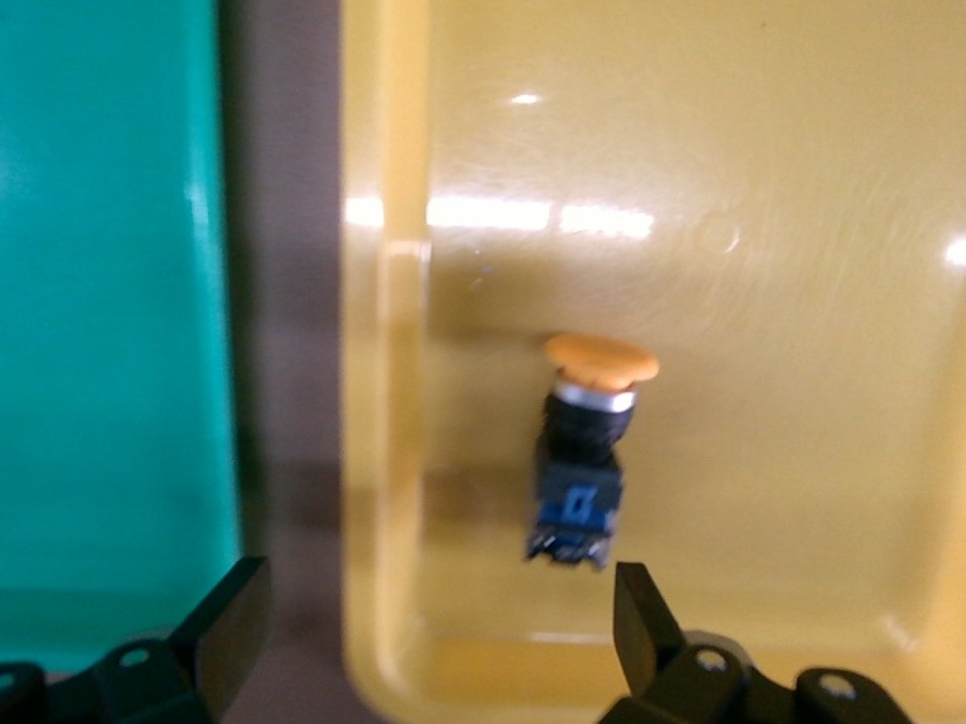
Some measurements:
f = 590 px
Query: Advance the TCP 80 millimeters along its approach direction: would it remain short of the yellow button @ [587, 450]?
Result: nope
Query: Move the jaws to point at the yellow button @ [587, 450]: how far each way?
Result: right by 46 millimeters and up by 26 millimeters
